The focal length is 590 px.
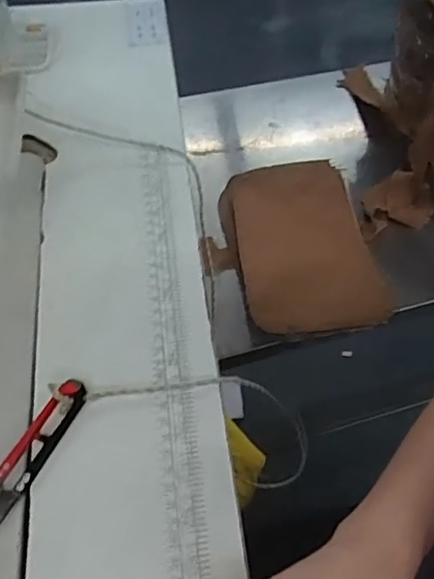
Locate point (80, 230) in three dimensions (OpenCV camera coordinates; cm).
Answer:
(-10.0, -4.3, 44.0)

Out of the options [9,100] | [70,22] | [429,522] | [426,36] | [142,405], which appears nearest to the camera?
[429,522]

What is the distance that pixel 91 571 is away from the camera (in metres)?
0.31

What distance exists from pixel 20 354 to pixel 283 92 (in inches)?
27.33

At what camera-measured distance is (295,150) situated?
87.4cm

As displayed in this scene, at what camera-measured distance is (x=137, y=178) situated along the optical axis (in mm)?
471

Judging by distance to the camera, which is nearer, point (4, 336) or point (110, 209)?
point (4, 336)

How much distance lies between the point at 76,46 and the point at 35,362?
1.104ft

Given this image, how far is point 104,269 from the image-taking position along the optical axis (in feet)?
1.39

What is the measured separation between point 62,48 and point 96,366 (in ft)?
1.14

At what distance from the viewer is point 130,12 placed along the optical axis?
0.61 meters

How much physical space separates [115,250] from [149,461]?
6.29 inches

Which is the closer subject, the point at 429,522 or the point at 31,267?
the point at 429,522

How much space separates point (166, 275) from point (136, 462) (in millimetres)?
134

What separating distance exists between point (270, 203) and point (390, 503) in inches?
19.40

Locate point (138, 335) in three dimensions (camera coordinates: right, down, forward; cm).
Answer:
(-5.0, 3.0, 38.5)

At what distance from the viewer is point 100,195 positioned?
0.47 metres

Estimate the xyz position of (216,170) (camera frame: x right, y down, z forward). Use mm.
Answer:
(-1, -170, 843)

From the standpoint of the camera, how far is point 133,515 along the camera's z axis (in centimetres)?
32.1

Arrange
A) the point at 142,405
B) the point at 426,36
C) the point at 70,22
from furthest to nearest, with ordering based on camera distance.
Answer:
1. the point at 426,36
2. the point at 70,22
3. the point at 142,405

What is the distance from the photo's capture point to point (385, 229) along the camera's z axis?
0.76m

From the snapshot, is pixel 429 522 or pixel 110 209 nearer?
pixel 429 522

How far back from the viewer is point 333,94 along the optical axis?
36.92 inches
